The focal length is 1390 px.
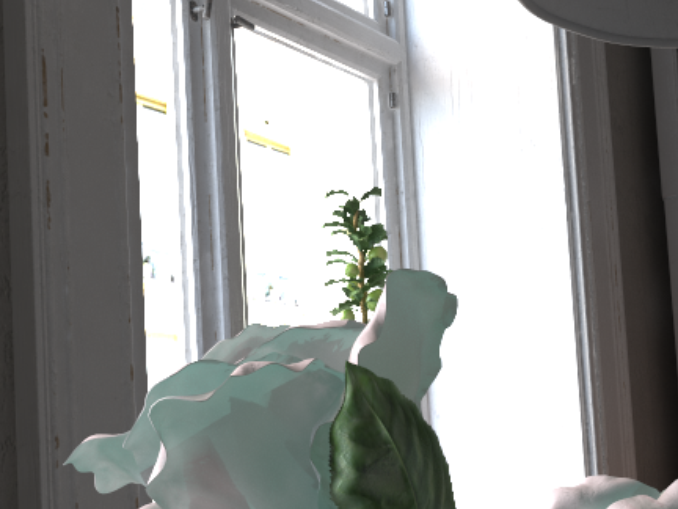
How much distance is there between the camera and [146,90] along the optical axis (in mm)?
8112

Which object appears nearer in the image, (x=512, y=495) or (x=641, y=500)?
(x=641, y=500)

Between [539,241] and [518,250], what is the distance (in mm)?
52

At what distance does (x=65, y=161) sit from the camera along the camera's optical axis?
1662 mm

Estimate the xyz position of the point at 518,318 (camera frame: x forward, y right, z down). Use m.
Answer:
(2.97, 0.39, 0.14)

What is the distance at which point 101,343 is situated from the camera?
167 centimetres

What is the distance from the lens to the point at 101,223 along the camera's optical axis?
67.0 inches

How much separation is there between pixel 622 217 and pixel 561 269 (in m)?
0.36

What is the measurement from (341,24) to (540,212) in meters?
0.58

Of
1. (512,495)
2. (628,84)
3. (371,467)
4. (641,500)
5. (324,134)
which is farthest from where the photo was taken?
(324,134)

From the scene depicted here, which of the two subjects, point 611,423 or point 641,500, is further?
point 611,423

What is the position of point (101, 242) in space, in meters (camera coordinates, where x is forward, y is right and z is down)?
(1.70, -0.28, -0.01)

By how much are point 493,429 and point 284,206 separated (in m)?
6.18

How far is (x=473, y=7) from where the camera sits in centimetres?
314

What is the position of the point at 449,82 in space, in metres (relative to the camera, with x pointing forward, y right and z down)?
(3.15, 0.25, -0.38)

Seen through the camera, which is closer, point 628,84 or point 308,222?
point 628,84

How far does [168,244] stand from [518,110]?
17.1 ft

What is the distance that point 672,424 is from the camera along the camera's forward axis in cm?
332

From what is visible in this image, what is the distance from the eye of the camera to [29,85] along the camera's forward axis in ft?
5.35

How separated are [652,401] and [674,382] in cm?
17

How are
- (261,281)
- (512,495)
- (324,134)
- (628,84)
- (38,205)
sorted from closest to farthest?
(38,205) → (512,495) → (628,84) → (261,281) → (324,134)

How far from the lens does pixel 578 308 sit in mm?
2917

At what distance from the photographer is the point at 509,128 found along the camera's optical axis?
3.05 metres
